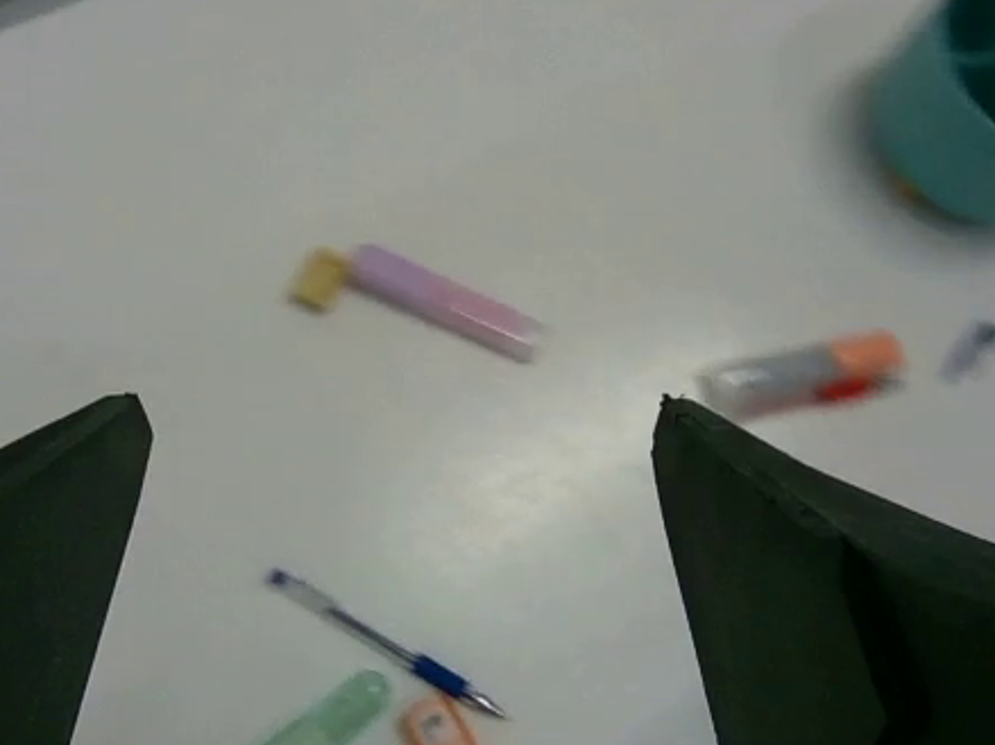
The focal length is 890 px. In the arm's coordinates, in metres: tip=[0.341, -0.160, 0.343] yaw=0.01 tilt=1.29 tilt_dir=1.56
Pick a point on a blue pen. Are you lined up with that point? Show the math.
Blue pen: pixel (431, 671)
Where the gripper would land, going straight down: (373, 609)
Gap right in the picture ≈ 0.030 m
Gap up in the picture ≈ -0.030 m
Picture right, in the arm's axes = (cos(yaw), sin(yaw)) = (cos(0.01), sin(0.01)) = (1.000, 0.010)
Picture up, in the arm's axes = (-sin(yaw), cos(yaw)) = (-0.010, 1.000)
Move = gap right × picture right + gap up × picture up = 0.030 × (1.000, 0.010) + (-0.030) × (-0.010, 1.000) = (0.030, -0.030) m
Goal = tip + move = (0.341, -0.160) + (0.030, -0.030) = (0.371, -0.190) m
Length of the move = √(0.030² + (-0.030)²) = 0.042 m
Lined up (within 0.02 m)? 0.042 ≥ 0.02, so no
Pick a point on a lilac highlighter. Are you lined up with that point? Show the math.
Lilac highlighter: pixel (386, 275)
Where the gripper would land, going straight down: (373, 609)
Gap right in the picture ≈ 0.004 m
Gap up in the picture ≈ 0.181 m
Picture right, in the arm's axes = (cos(yaw), sin(yaw)) = (cos(0.01), sin(0.01)) = (1.000, 0.010)
Picture up, in the arm's axes = (-sin(yaw), cos(yaw)) = (-0.010, 1.000)
Move = gap right × picture right + gap up × picture up = 0.004 × (1.000, 0.010) + 0.181 × (-0.010, 1.000) = (0.002, 0.181) m
Goal = tip + move = (0.341, -0.160) + (0.002, 0.181) = (0.343, 0.021) m
Length of the move = √(0.002² + 0.181²) = 0.181 m
Lined up (within 0.02 m)? 0.181 ≥ 0.02, so no
